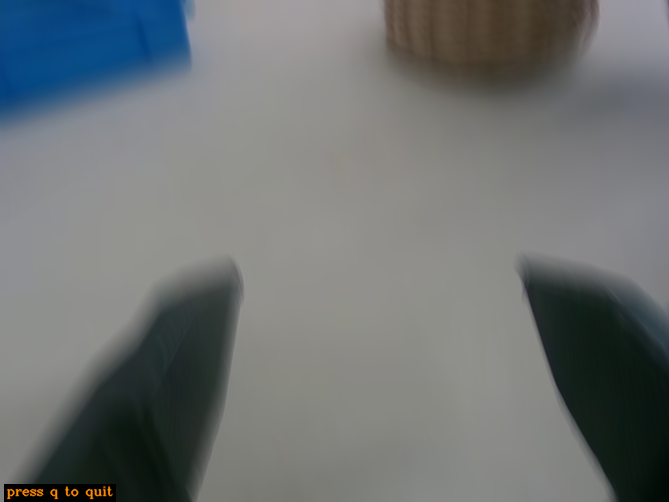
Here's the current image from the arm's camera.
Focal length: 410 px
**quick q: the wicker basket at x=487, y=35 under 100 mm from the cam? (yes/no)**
no

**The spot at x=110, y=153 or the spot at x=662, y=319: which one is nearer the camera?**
spot at x=662, y=319

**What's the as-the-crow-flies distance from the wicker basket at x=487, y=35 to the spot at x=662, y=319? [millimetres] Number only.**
328

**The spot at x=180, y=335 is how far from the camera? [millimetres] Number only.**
66

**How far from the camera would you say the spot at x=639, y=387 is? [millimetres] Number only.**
63

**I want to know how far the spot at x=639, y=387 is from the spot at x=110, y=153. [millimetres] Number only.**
326

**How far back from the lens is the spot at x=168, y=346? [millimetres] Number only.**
63

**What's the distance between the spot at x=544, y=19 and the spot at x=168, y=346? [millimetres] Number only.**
376

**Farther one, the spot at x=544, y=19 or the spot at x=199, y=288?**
spot at x=544, y=19

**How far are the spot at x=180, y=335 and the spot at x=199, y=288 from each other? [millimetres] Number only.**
15

